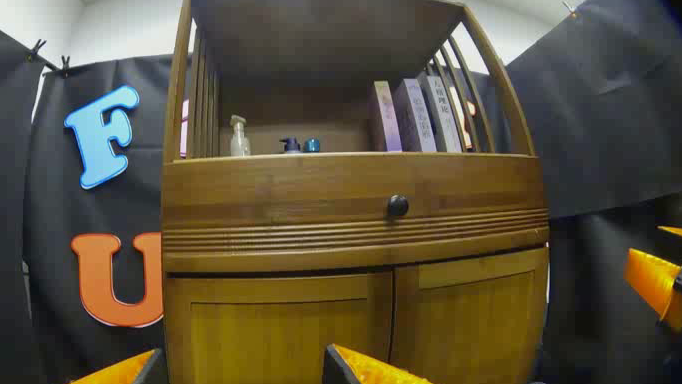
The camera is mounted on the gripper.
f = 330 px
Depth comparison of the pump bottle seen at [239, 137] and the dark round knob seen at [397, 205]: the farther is the pump bottle.
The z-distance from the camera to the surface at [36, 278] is 20 inches.
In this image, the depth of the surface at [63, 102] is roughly 27 inches.
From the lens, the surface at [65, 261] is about 23 inches away.
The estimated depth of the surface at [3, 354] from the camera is 12 inches.
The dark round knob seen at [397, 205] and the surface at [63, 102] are 40 inches apart.
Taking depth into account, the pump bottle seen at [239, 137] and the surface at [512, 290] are 26 inches apart.
